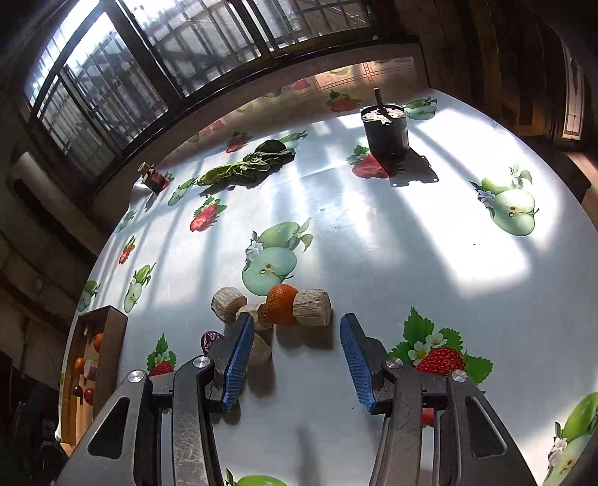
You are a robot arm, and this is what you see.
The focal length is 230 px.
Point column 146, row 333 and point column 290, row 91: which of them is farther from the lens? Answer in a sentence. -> It's point column 290, row 91.
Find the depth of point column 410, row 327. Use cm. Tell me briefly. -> 14.6 cm from the camera.
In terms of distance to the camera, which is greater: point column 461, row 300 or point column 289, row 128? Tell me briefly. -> Probably point column 289, row 128.
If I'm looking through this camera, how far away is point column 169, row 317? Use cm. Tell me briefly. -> Estimated at 24.8 cm.
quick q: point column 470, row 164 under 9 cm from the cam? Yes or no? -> No
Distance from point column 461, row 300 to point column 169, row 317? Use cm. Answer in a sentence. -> The distance is about 30.6 cm.
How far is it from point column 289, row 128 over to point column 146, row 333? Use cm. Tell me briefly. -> Looks like 46.7 cm.
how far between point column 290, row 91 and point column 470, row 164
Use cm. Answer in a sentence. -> It comes to 41.9 cm.
